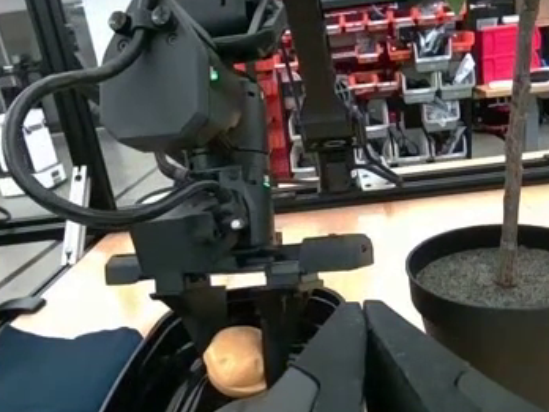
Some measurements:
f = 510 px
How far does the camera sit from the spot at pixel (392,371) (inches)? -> 3.0 in.
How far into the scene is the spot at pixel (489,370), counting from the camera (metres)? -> 0.275 m.
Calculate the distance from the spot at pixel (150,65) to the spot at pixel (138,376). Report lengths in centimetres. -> 20.7 cm.
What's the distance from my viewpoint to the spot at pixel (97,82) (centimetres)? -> 27.6 cm.
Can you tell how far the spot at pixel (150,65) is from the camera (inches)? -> 11.1 in.
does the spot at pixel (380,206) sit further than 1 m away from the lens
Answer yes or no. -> No.
